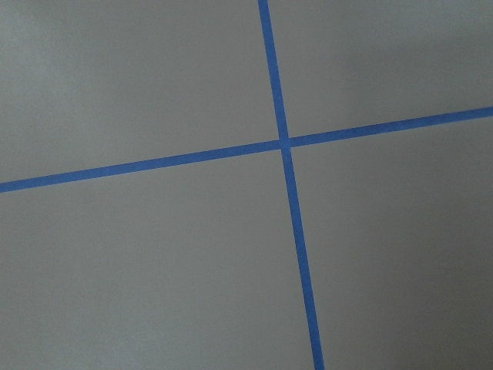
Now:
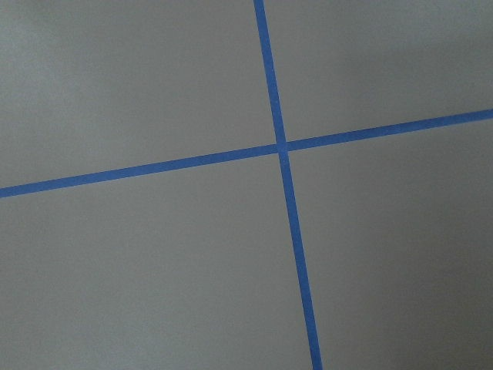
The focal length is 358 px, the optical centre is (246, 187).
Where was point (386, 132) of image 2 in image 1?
[389, 129]
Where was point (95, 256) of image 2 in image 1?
[96, 251]
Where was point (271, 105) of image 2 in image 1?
[274, 101]
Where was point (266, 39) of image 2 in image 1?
[270, 34]
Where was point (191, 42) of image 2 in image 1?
[194, 36]
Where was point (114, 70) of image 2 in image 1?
[116, 64]
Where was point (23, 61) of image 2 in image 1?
[24, 54]
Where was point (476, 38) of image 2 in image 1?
[481, 35]
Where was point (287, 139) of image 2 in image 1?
[290, 135]
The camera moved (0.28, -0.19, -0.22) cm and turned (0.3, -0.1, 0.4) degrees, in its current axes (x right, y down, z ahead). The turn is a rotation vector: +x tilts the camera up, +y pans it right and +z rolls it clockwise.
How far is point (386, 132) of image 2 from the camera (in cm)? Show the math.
Same point in image 1: (389, 129)
Lens distortion: small
Without the rotation = (389, 129) rotated by (-0.3, 0.1, -0.4) degrees = (389, 130)
Parallax in x = 389 - 386 = 3 px, too small to triangulate
Depth ≈ 37.3 cm
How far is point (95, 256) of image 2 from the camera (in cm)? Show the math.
Same point in image 1: (96, 251)
Lens distortion: small
Without the rotation = (96, 251) rotated by (-0.3, 0.1, -0.4) degrees = (97, 254)
Parallax in x = 97 - 95 = 2 px, too small to triangulate
Depth ≈ 38.3 cm
